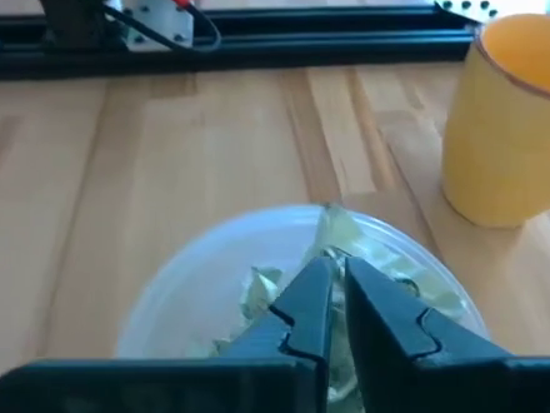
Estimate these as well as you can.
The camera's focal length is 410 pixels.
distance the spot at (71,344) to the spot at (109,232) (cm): 6.8
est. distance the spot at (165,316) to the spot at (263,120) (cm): 21.4
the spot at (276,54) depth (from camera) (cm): 34.9
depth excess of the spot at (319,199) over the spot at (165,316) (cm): 13.6
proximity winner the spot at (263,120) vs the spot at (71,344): spot at (71,344)
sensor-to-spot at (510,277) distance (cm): 22.2
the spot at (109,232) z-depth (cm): 24.7
